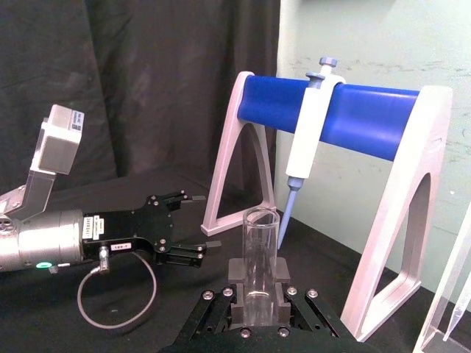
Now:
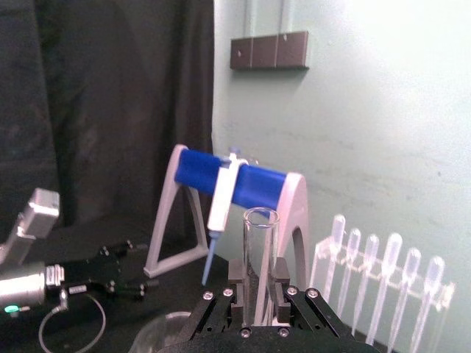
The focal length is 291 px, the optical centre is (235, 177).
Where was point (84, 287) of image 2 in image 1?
[128, 245]
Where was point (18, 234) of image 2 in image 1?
[32, 167]
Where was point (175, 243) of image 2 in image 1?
[236, 199]
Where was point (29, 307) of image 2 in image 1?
[68, 263]
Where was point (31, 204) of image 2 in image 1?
[43, 125]
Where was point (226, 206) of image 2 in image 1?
[313, 143]
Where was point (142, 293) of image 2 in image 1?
[199, 255]
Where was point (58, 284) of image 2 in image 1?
[97, 238]
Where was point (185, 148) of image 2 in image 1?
[251, 74]
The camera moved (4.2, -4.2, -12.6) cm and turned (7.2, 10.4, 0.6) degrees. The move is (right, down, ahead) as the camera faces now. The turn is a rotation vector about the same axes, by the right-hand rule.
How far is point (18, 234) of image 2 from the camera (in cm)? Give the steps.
Same point in image 1: (32, 167)
Lens distortion: small
With the camera's turn undone = (32, 167) rotated by (-7.2, -10.4, -0.6) degrees = (-60, 208)
Parallax in x = -60 − 18 = -78 px
Pixels from centre = -60 − 235 = -295 px
Depth = (focal length × move right − pixels from centre × move ahead) ÷ parallax = (291 × 4.2 − (-295) × (-12.6)) ÷ (-78) = (1222.2 − 3717) ÷ (-78) = -2494.8 ÷ (-78) = 32.0 cm
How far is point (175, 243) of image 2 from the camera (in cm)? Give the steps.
Same point in image 1: (236, 199)
Lens distortion: small
With the camera's turn undone = (236, 199) rotated by (-7.2, -10.4, -0.6) degrees = (183, 237)
Parallax in x = 183 − 175 = 8 px, too small to triangulate
Depth ≈ 75.1 cm
